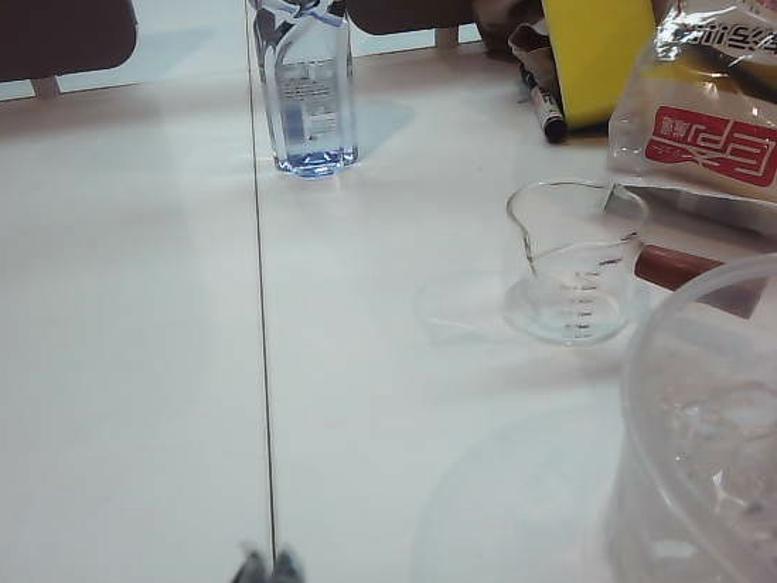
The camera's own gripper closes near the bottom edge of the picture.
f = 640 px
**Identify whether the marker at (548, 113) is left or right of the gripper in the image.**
right

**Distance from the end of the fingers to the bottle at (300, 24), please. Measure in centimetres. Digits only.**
36.7

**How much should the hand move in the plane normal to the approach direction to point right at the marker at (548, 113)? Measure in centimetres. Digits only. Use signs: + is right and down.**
[15.6, 3.9]

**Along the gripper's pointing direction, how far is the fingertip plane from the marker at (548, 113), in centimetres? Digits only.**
41.5

